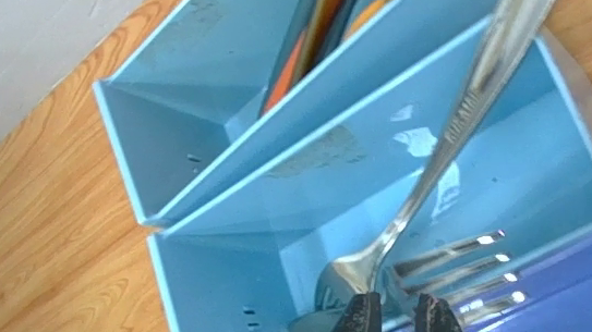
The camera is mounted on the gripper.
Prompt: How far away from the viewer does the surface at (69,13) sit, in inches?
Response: Looks like 16.8 in.

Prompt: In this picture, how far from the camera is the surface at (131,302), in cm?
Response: The camera is 39.9 cm from the surface at (131,302).

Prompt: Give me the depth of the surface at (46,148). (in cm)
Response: About 47.0 cm from the camera.

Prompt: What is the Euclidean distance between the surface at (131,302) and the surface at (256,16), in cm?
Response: Straight line: 17.8 cm.

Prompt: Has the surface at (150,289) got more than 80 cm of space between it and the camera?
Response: no

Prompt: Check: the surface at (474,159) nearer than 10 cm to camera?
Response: no

